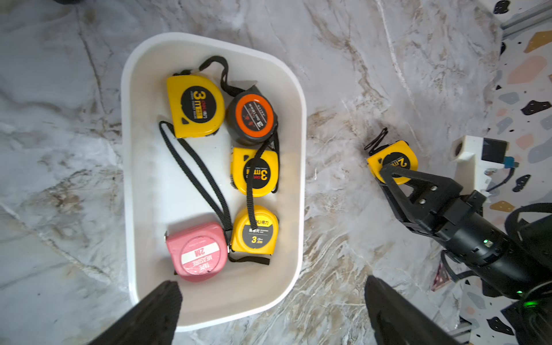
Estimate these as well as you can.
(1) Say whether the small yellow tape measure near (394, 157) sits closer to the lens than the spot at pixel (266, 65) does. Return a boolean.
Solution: False
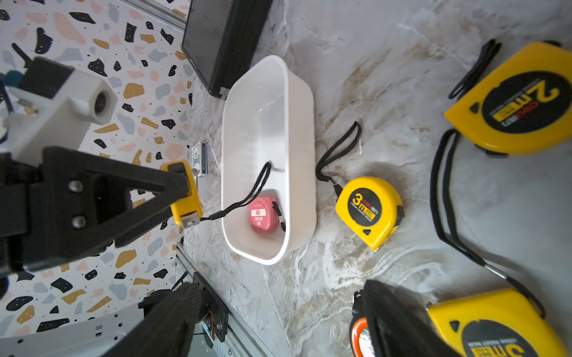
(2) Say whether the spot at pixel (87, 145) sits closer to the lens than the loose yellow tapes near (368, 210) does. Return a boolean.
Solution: False
